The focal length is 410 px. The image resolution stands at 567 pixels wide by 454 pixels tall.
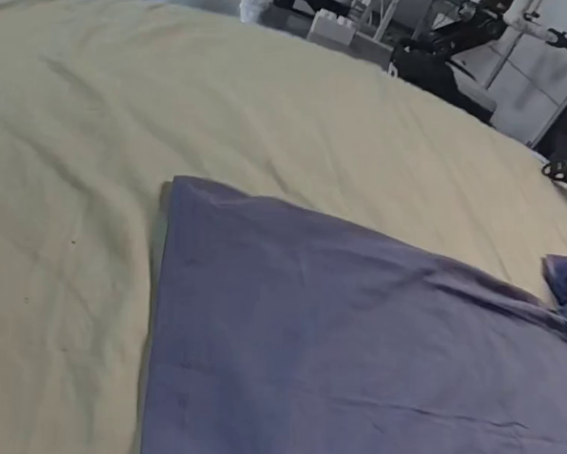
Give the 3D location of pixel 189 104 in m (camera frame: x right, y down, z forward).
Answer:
(-0.089, -0.128, 0.409)

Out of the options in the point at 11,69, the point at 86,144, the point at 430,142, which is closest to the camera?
the point at 86,144

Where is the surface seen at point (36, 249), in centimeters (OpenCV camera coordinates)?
(-14.4, 0.7, 21.4)

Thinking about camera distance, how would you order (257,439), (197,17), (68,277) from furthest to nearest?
(197,17)
(68,277)
(257,439)

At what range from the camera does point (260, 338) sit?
22.7 centimetres

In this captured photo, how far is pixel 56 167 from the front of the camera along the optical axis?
27.4 cm

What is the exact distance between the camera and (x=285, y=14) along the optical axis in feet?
11.23

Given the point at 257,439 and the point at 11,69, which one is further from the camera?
the point at 11,69

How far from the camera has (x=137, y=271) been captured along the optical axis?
9.03 inches

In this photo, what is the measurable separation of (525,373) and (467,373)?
88 millimetres

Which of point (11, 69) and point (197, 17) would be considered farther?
point (197, 17)

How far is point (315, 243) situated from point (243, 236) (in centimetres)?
5.7

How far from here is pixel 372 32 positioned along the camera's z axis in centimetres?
350.3

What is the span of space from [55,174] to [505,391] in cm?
38.0

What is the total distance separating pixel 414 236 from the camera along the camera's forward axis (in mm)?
384

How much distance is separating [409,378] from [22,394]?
230mm

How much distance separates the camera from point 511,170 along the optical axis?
0.75m

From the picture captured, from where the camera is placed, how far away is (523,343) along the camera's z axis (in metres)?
0.35

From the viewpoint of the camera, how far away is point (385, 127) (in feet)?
1.88

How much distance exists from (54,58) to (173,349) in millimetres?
399

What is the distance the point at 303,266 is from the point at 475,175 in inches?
17.41

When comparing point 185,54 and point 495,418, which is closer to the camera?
point 495,418

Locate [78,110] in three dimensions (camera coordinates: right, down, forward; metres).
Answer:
(-0.177, -0.117, 0.341)
